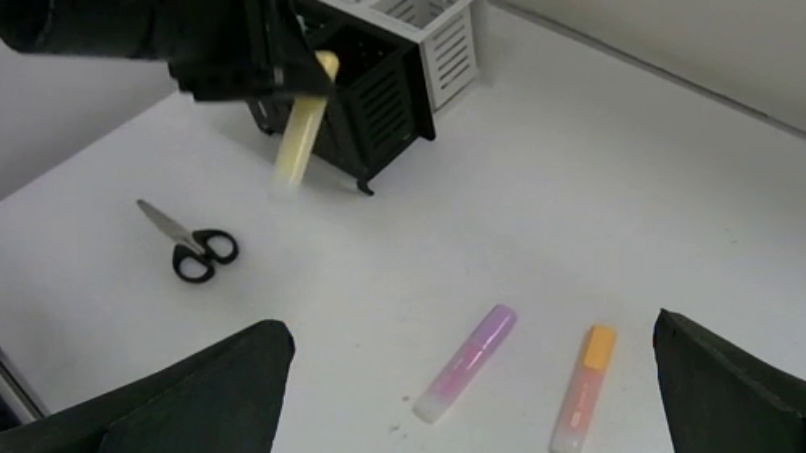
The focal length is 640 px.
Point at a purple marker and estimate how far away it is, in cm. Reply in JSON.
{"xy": [498, 323], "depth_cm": 57.0}
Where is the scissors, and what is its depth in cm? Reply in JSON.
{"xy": [197, 247], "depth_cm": 64.7}
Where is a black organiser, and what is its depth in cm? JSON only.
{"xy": [378, 113], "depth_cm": 63.5}
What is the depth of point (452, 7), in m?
0.655
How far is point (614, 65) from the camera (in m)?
0.785
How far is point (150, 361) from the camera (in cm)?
57.7
